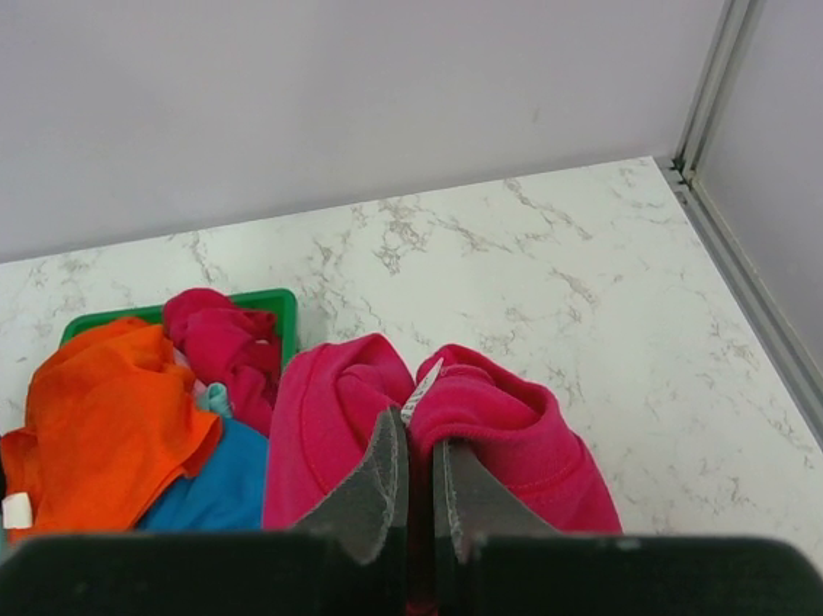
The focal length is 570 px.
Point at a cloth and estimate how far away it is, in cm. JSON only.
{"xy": [112, 429], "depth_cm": 42.3}
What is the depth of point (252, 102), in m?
0.63
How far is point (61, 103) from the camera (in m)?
0.60
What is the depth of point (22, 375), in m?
0.64
